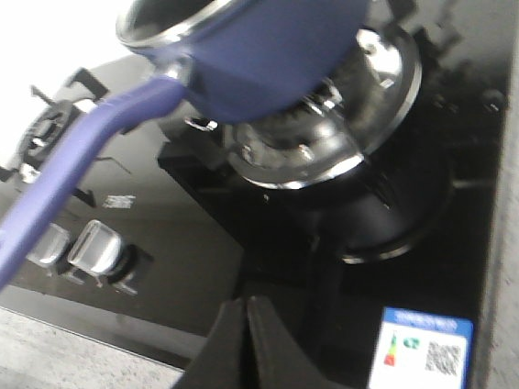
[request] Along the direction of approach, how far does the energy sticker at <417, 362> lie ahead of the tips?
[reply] 9.3 cm
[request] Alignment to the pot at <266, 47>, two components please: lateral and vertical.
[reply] 1.0 cm to the right, 6.8 cm up
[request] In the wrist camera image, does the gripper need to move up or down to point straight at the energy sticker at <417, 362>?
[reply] down
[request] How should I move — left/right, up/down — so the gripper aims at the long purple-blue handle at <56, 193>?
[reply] 9.4 cm to the left, 0.2 cm up
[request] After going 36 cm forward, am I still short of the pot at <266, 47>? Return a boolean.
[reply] false
